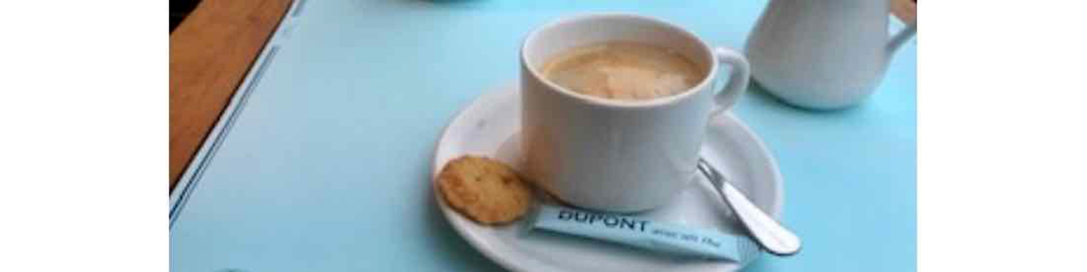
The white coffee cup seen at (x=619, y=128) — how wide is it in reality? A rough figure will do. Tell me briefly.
3 inches wide.
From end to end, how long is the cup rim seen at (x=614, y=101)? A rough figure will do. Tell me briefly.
Approximately 3 inches.
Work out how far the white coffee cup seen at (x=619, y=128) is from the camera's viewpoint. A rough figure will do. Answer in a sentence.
The camera is 16 inches from the white coffee cup seen at (x=619, y=128).
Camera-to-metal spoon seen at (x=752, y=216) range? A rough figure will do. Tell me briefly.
About 17 inches from the camera.
